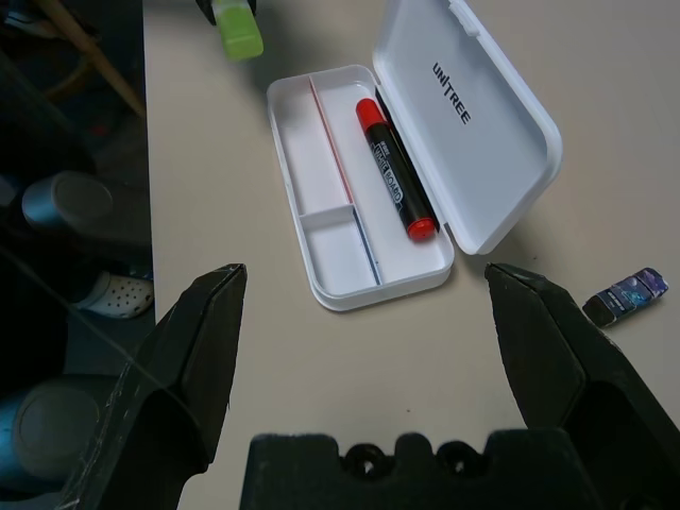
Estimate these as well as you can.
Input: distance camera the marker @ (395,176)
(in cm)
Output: about 26.7 cm
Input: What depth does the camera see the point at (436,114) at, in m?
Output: about 0.264 m
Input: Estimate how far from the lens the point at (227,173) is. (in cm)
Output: about 30.0 cm
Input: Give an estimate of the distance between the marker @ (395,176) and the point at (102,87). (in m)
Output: about 1.448 m
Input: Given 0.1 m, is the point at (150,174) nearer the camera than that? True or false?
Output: false
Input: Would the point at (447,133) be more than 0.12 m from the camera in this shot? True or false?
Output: true
